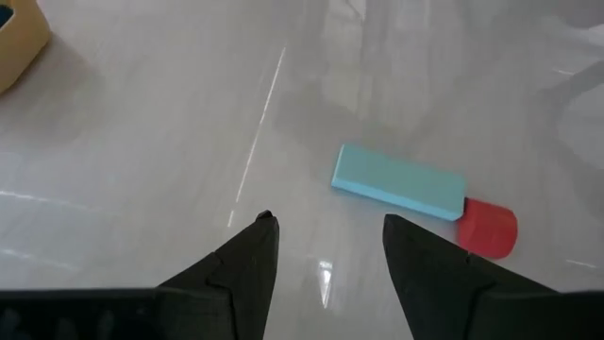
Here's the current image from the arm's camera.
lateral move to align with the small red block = 11cm right
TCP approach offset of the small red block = 8cm
